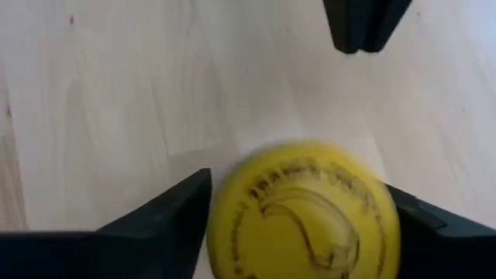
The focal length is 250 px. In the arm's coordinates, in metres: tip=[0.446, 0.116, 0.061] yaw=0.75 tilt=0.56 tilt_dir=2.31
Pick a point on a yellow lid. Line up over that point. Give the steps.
Yellow lid: pixel (304, 224)
Going straight down, the gripper lands at: (269, 182)
Error right in the picture ≈ 0.002 m
Error up in the picture ≈ -0.011 m
Picture right, in the arm's axes = (cos(yaw), sin(yaw)) = (cos(0.75), sin(0.75)) = (0.732, 0.682)
Picture up, in the arm's axes = (-sin(yaw), cos(yaw)) = (-0.682, 0.732)
Move = error right × picture right + error up × picture up = 0.002 × (0.732, 0.682) + (-0.011) × (-0.682, 0.732) = (0.009, -0.007) m
Target = tip + move = (0.446, 0.116) + (0.009, -0.007) = (0.455, 0.109) m
Distance to move = √(0.009² + (-0.007)²) = 0.011 m
Already lined up (within 0.02 m)? 0.011 < 0.02, so yes
